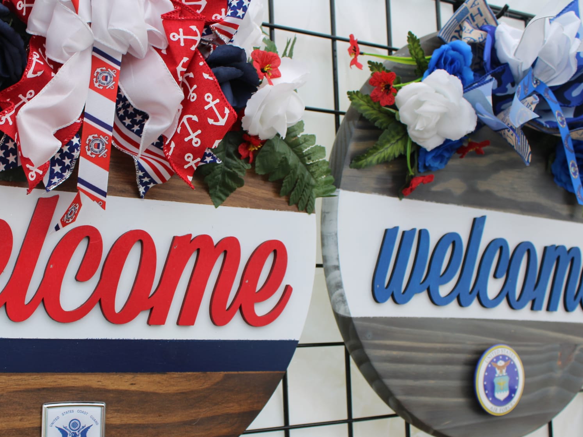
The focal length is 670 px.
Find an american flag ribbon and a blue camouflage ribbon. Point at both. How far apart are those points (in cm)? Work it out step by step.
American flag ribbon: pixel (130, 146), depth ≈ 53.8 cm
Blue camouflage ribbon: pixel (561, 122), depth ≈ 67.7 cm
Difference across the image ≈ 42.0 cm
Depth difference = 67.7 − 53.8 = 13.9 cm
Total distance = √(difference across the image² + depth difference²) = √(42.0² + 13.9²) = 44.2 cm
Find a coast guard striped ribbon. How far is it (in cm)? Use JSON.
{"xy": [96, 132], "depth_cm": 50.0}
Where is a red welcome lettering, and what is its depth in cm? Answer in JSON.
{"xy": [58, 271], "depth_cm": 52.7}
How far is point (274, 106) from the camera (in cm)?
55.3
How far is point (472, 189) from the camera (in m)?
0.716
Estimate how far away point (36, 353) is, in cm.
52.3
